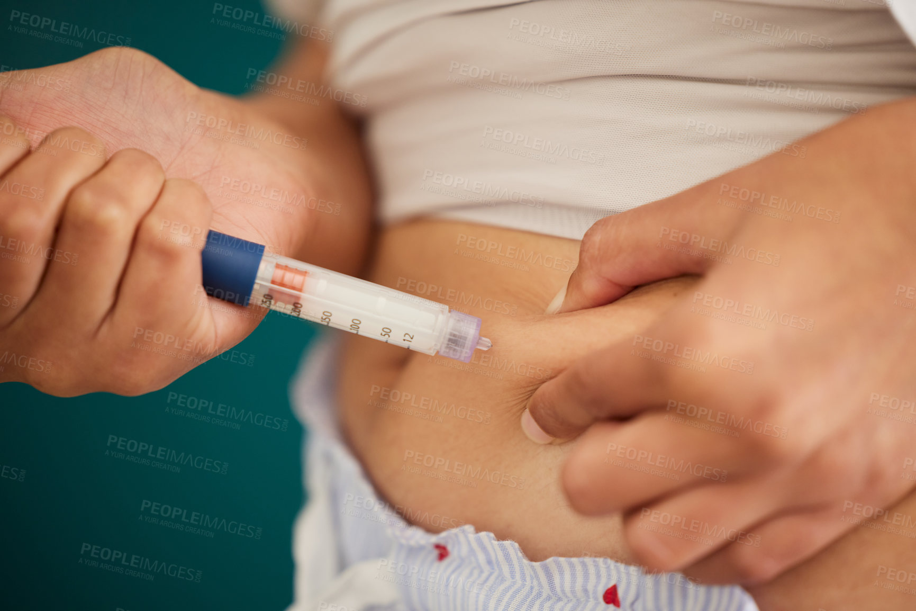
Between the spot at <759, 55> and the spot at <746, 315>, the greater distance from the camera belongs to the spot at <759, 55>.
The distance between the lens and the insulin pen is 157 mm.
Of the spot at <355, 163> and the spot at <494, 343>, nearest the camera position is the spot at <494, 343>.
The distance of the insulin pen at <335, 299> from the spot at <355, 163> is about 86 mm.
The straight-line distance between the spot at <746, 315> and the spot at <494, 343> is 57 mm.
